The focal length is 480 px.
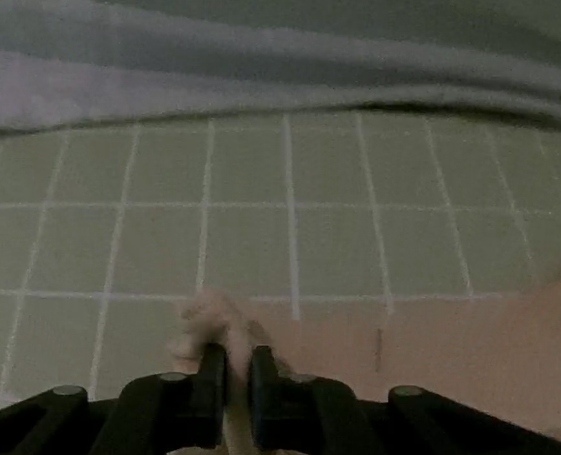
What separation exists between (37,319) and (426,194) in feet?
0.588

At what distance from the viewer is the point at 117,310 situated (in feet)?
0.581

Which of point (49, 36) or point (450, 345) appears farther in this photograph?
point (49, 36)

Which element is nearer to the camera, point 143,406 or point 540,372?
point 143,406

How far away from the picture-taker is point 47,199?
0.676 ft

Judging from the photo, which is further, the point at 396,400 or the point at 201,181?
the point at 201,181

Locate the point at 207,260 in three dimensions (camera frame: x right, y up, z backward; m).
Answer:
(-0.029, -0.013, -0.192)

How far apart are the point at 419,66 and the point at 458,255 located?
0.360 feet

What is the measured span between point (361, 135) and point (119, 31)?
0.438ft

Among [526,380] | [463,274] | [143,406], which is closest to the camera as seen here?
[143,406]

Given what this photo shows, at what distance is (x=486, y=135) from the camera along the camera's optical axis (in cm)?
24.9

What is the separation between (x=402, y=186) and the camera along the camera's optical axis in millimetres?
222

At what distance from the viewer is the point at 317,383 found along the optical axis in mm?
99

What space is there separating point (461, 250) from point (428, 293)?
0.095ft

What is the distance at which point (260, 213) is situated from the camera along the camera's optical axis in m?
0.208

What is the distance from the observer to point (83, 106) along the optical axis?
23.6 centimetres

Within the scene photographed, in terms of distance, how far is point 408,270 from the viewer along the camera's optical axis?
0.195 metres

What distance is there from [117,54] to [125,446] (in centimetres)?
21.2

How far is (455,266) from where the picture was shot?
19.8 cm

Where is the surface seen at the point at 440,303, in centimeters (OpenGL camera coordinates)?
(6.5, -3.0, -18.6)

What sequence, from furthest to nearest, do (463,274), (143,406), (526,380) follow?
1. (463,274)
2. (526,380)
3. (143,406)

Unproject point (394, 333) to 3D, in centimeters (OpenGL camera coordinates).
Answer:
(4.4, -4.0, -17.7)

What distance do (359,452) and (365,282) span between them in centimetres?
12.4
